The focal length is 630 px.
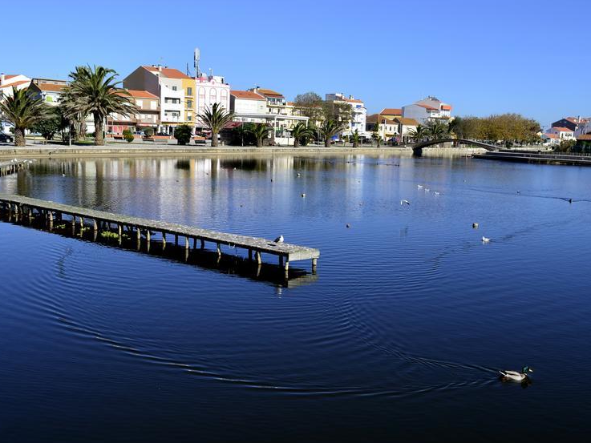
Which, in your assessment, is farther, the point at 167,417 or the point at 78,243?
the point at 78,243

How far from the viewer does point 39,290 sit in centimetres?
1836

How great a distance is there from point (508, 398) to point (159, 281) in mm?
11263

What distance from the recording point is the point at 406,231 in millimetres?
31030

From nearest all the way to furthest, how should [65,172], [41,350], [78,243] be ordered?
[41,350] < [78,243] < [65,172]

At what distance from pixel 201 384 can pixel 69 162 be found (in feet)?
189

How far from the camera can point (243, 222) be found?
30.9 m

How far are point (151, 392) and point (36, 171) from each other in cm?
4774

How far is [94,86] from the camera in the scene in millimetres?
77321

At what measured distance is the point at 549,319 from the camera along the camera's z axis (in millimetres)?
17792

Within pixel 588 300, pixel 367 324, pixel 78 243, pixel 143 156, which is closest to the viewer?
pixel 367 324

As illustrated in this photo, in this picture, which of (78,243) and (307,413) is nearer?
(307,413)

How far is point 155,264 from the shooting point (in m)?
21.9

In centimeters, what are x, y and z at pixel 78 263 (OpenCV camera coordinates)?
(-746, 146, 2160)

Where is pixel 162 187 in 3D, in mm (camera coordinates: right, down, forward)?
(-9647, -2442, 45364)

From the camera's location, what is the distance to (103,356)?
45.0ft

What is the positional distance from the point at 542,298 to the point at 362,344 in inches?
313

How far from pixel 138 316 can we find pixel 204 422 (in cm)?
589

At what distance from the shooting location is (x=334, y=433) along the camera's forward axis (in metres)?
11.0

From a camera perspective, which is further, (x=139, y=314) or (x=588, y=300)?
(x=588, y=300)

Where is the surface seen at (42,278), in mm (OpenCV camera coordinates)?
(-7918, 1779, 19605)

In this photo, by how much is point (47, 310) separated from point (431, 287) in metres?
11.6

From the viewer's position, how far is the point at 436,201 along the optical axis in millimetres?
45370
